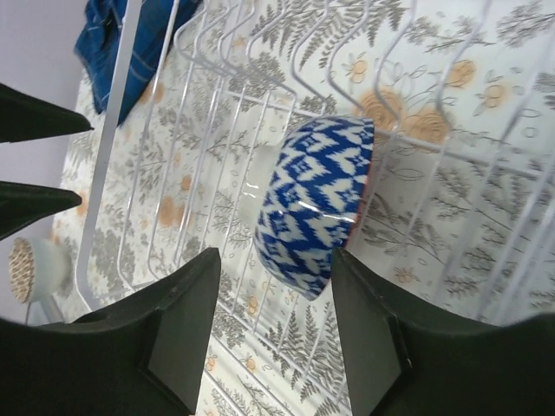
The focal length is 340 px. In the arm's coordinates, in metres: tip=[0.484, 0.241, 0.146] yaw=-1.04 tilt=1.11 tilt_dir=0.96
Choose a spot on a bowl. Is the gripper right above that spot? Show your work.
Bowl: at (309, 211)
Spot straight below the gripper: (293, 254)
Error right in the image ≈ 0.009 m
Error up in the image ≈ 0.020 m
Image right, in the arm's axes = (cos(yaw), sin(yaw)) = (cos(-1.04), sin(-1.04)) = (0.506, -0.862)
Image up, in the arm's axes = (-sin(yaw), cos(yaw)) = (0.862, 0.506)
Move = error right · image right + error up · image up = 0.009 · (0.506, -0.862) + 0.020 · (0.862, 0.506) = (0.022, 0.002) m
Target = tip + move = (0.484, 0.241) + (0.022, 0.002) = (0.506, 0.243) m
Length of the move = √(0.022² + 0.002²) = 0.022 m
Lined up (within 0.02 m)? 0.022 ≥ 0.02, so no
